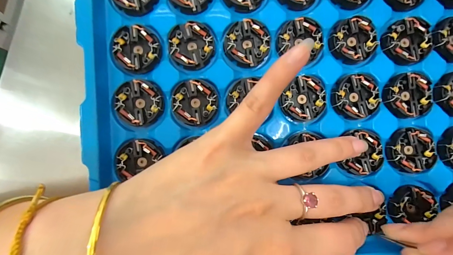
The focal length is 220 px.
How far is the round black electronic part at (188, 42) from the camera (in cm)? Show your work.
Opposite edges: (191, 21), (191, 70)
Physical size: about 3.4 cm
Size in pixels = 70 - 21 = 49 px
Distance from the camera = focal length * physical size / size in pixels = 220 * 3.4 / 49 = 15.3 cm
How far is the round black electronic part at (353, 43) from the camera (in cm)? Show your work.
Opposite edges: (328, 42), (378, 42)
Physical size: about 3.6 cm
Size in pixels = 378 - 328 = 50 px
Distance from the camera = focal length * physical size / size in pixels = 220 * 3.6 / 50 = 15.8 cm
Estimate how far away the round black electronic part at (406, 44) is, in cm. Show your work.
Opposite edges: (380, 41), (431, 41)
Physical size: about 3.7 cm
Size in pixels = 431 - 380 = 51 px
Distance from the camera = focal length * physical size / size in pixels = 220 * 3.7 / 51 = 16.0 cm
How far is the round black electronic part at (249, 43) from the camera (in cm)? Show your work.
Opposite edges: (246, 18), (246, 68)
Physical size: about 3.5 cm
Size in pixels = 68 - 18 = 50 px
Distance from the camera = focal length * physical size / size in pixels = 220 * 3.5 / 50 = 15.4 cm
